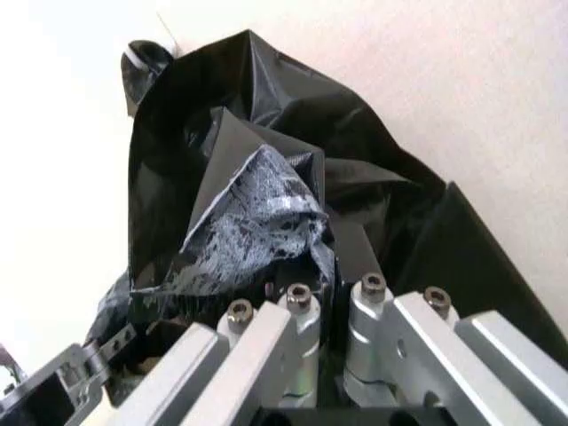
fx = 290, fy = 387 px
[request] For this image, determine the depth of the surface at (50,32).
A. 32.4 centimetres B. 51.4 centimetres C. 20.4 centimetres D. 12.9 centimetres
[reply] A
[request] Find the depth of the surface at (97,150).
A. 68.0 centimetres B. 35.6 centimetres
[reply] B
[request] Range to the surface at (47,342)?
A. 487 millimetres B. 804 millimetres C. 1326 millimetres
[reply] A
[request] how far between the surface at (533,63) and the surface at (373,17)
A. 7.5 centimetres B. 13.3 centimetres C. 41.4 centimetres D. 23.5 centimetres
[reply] B
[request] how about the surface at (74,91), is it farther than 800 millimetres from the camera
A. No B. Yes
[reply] A
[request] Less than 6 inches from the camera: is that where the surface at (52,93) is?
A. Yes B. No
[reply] B
